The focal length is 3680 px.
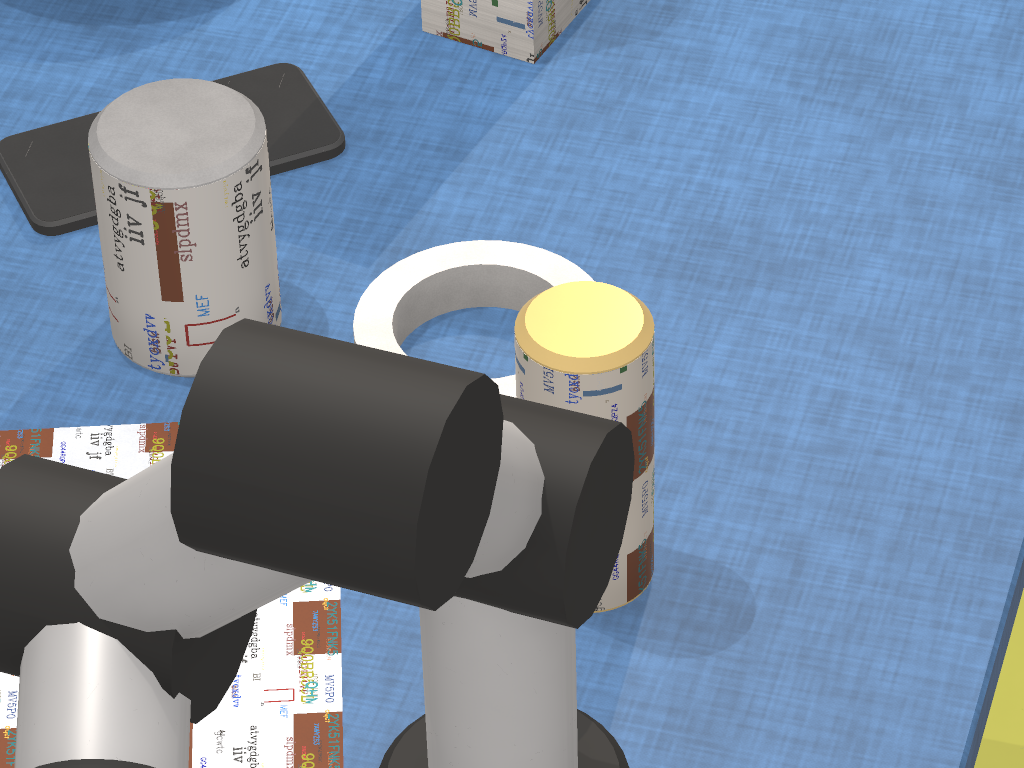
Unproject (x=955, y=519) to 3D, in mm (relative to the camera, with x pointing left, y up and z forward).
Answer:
(-181, -55, 1497)

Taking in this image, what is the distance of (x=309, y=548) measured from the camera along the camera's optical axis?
1.071m

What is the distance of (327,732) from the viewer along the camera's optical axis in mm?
1416

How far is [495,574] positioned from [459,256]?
38.7cm

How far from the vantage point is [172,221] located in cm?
151.4

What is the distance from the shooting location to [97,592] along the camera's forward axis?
3.792 feet

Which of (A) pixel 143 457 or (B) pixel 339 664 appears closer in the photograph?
(B) pixel 339 664

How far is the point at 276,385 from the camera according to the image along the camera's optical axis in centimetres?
107.2

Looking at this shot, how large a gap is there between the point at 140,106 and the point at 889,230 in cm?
34.2

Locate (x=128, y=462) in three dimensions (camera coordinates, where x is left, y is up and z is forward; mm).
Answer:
(160, -33, 1535)

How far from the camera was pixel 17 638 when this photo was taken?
1.174 m

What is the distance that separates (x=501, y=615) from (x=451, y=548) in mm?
169

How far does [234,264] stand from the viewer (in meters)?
1.539

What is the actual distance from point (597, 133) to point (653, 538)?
0.298 metres

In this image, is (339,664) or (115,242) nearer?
(339,664)

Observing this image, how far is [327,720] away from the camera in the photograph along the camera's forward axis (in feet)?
4.660

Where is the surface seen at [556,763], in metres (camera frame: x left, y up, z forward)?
(-0.016, -0.136, 1.317)

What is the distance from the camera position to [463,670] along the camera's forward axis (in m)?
1.277

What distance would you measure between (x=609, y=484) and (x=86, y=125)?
529mm

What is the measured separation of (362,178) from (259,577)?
0.588m
